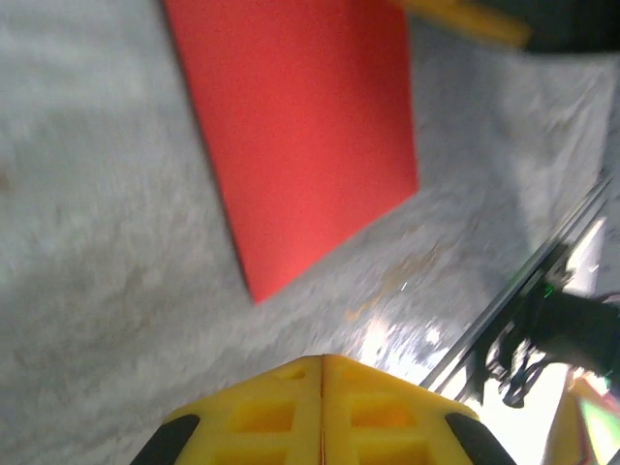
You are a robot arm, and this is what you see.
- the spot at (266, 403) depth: 71 mm.
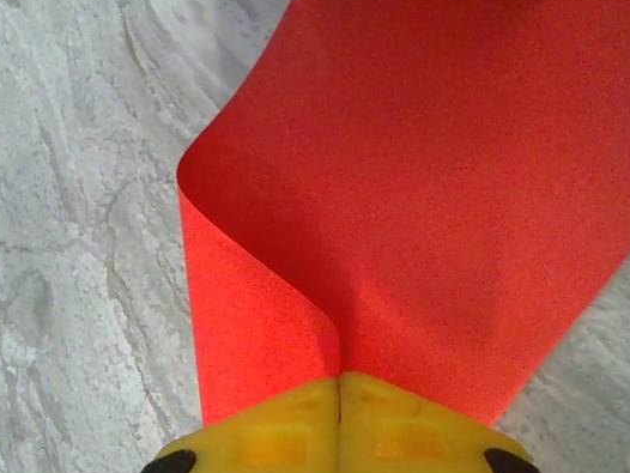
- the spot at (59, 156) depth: 179 mm.
